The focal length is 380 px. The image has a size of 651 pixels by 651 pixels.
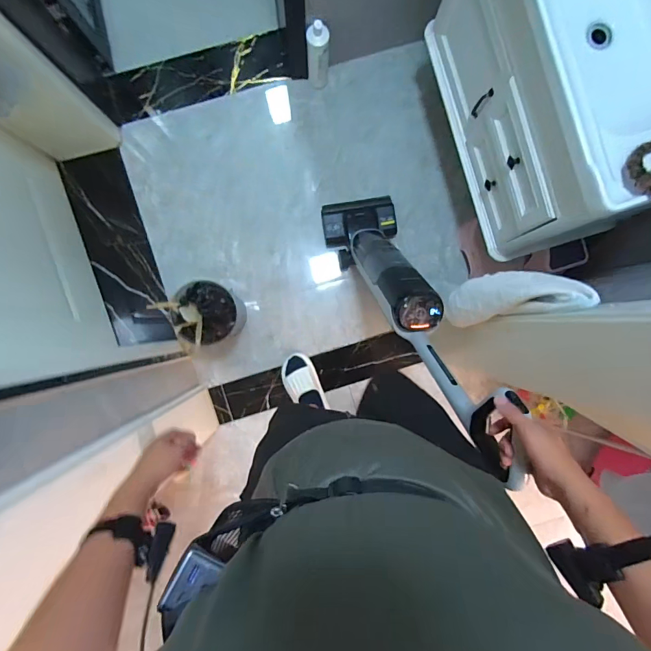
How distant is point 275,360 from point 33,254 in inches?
33.03

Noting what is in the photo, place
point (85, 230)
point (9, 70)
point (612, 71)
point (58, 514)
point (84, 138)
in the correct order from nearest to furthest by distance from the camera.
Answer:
point (58, 514) → point (612, 71) → point (9, 70) → point (84, 138) → point (85, 230)

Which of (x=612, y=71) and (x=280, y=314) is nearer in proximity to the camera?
(x=612, y=71)

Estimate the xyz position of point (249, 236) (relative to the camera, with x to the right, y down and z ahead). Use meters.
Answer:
(-0.297, -0.351, 1.502)

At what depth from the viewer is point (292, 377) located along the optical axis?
146.1cm

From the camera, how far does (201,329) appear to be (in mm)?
1147

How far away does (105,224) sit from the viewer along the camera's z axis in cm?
152.6

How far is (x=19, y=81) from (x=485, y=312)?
1.36 meters

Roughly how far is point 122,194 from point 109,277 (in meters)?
0.34

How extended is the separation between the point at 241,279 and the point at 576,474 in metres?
1.27

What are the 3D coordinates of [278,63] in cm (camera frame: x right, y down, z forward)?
(-18.1, -101.4, 148.7)

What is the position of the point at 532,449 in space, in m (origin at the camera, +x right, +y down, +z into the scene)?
(0.276, 0.165, 0.491)

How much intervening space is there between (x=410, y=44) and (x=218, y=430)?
66.49 inches

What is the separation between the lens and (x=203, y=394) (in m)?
1.43

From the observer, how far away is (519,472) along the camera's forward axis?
1.805 ft

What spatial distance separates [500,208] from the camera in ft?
3.64

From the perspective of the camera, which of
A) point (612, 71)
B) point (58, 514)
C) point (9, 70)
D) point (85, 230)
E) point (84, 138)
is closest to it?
point (58, 514)

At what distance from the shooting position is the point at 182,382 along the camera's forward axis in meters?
1.25

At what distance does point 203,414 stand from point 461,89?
4.553 feet

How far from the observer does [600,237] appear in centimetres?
124.2

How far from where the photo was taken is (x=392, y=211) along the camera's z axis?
144.1 centimetres

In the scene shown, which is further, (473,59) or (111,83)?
(111,83)

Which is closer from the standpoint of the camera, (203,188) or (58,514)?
(58,514)
